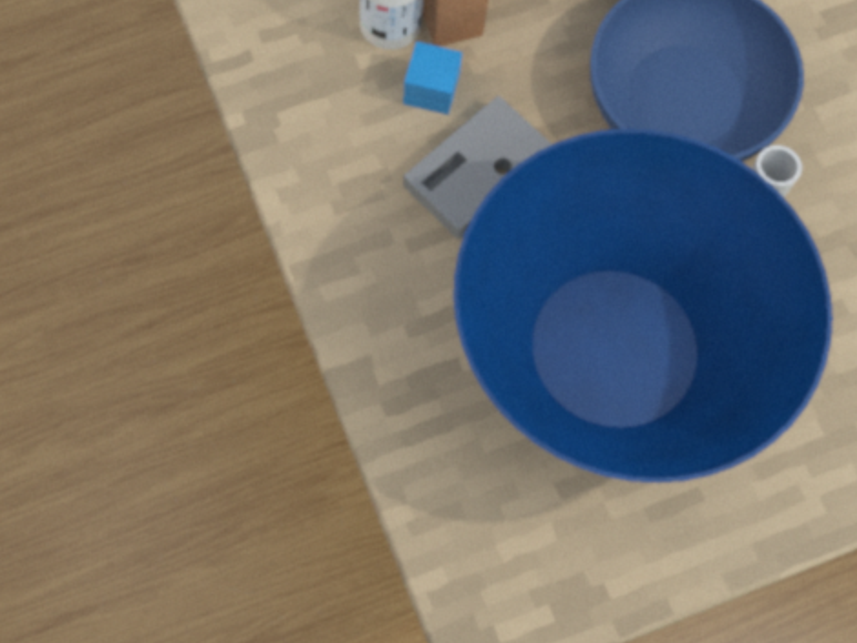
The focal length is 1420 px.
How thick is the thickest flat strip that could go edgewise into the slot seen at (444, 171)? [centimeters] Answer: approximately 1 cm
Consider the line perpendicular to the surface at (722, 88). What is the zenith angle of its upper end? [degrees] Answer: approximately 0°
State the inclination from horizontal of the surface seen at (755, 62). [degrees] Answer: approximately 37°
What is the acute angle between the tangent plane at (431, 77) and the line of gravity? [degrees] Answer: approximately 89°
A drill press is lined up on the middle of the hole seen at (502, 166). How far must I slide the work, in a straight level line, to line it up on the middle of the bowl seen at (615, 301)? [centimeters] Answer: approximately 16 cm
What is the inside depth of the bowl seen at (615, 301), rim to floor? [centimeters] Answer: approximately 11 cm
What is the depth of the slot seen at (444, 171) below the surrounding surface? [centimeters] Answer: approximately 2 cm
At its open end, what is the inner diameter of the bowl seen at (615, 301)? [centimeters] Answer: approximately 24 cm
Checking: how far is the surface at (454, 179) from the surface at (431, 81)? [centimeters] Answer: approximately 8 cm
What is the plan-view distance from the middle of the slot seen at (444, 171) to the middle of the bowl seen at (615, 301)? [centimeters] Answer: approximately 18 cm
